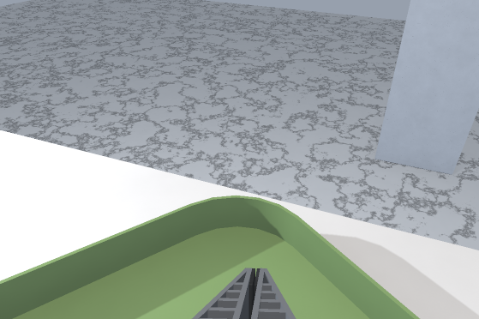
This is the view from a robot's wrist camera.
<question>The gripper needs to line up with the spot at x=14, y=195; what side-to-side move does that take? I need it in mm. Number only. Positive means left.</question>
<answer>189</answer>
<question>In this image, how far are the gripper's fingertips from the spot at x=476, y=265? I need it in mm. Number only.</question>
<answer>144</answer>
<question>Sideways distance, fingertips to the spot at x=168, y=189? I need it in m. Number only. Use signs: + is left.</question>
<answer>0.076</answer>
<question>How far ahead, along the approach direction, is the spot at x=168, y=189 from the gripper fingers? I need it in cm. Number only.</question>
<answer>11.3</answer>
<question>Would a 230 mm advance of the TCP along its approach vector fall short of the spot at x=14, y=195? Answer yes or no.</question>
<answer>No</answer>
